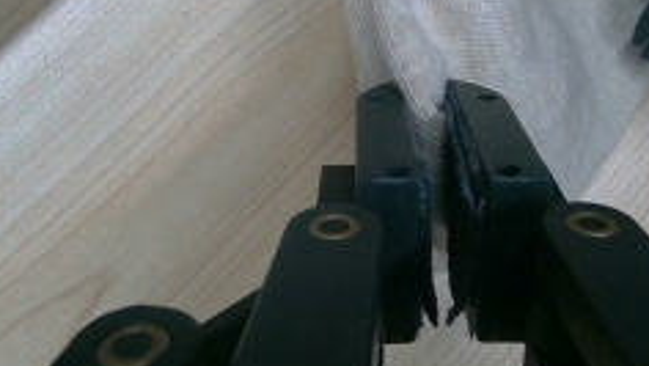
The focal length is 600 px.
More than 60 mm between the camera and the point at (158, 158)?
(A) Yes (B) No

(A)

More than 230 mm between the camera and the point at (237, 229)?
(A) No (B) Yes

(A)

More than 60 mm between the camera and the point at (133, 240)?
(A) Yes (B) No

(A)

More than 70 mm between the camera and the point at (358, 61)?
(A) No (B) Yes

(B)

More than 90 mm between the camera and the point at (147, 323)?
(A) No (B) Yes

(A)

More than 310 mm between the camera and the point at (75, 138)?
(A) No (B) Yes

(A)

